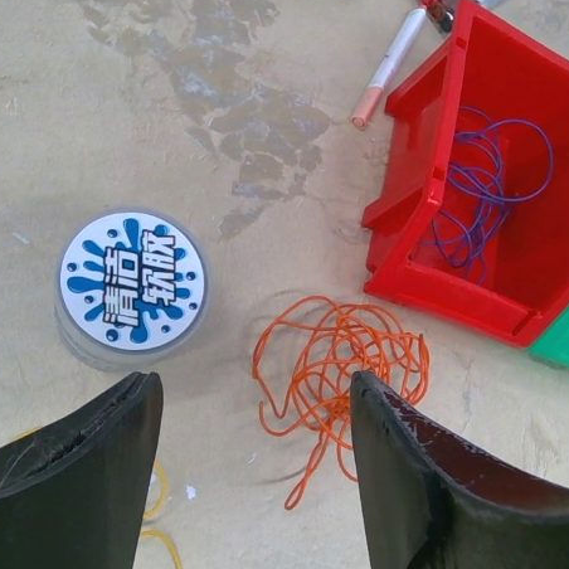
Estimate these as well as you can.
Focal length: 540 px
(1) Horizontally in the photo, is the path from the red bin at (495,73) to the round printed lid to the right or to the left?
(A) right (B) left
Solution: (B) left
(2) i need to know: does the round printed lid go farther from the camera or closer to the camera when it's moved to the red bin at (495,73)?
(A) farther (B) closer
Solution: (A) farther
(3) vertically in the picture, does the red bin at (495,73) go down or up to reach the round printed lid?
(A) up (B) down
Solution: (B) down
